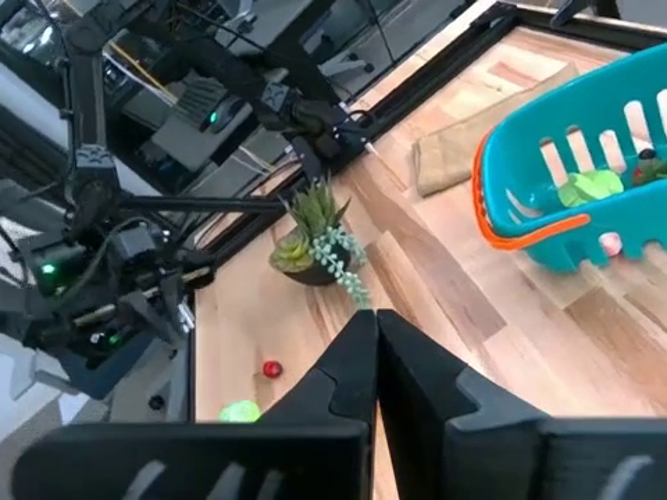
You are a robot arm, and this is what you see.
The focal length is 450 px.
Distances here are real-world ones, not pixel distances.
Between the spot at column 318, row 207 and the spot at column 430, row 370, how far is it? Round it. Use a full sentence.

The estimated distance from the spot at column 318, row 207 to the spot at column 430, row 370 is 20 in.

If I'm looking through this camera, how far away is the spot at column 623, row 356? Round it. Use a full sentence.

The spot at column 623, row 356 has a depth from the camera of 14 in.

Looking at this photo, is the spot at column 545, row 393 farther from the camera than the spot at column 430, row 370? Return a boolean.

True

